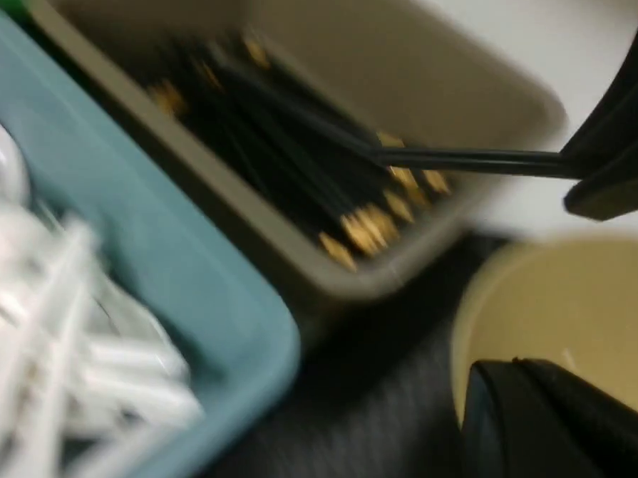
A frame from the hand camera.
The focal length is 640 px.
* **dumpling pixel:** no dumpling visible
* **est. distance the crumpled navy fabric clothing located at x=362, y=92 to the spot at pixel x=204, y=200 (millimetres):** crumpled navy fabric clothing not found
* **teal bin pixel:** x=159, y=233
